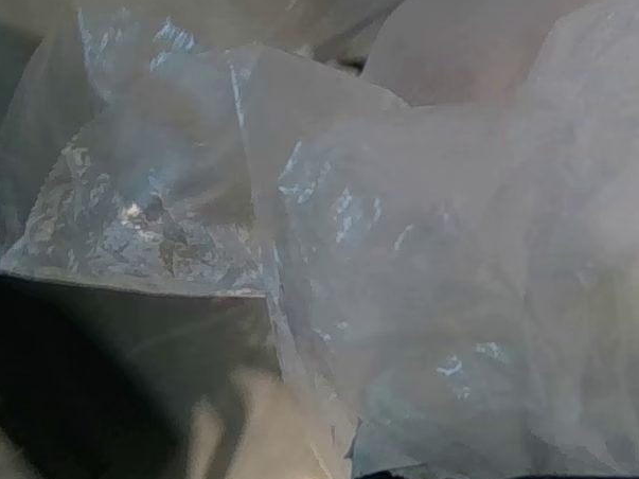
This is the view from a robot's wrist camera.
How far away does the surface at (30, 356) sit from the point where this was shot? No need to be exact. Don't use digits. forty-four centimetres
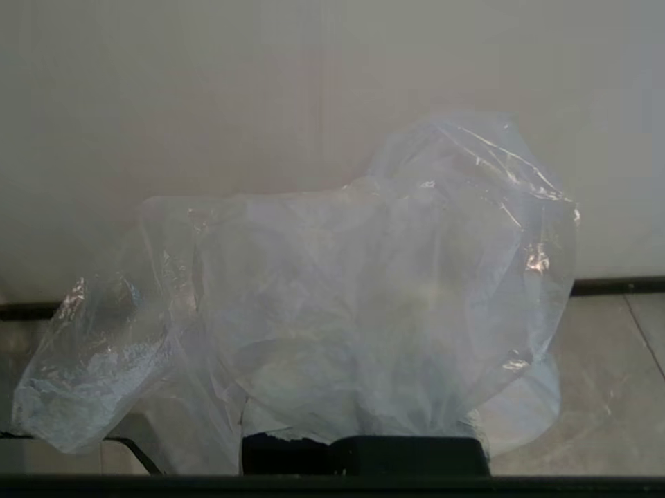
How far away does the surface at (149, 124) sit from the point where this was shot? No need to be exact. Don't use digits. fifty centimetres
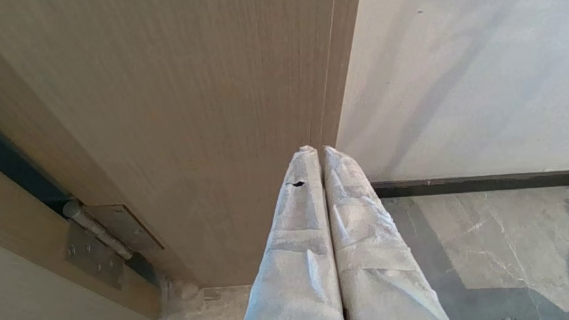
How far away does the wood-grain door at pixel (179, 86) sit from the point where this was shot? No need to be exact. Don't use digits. twenty-seven centimetres
